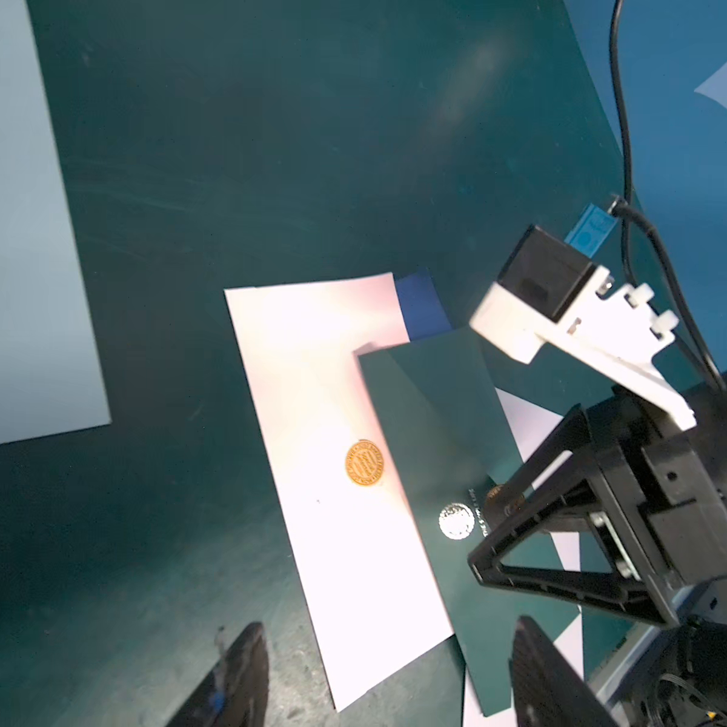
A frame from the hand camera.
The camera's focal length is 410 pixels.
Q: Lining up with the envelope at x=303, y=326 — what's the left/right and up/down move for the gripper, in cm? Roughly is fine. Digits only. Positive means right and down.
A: (-5, -1)
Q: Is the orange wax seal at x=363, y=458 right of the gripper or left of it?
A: left
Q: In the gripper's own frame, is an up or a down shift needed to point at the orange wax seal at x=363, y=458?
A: down
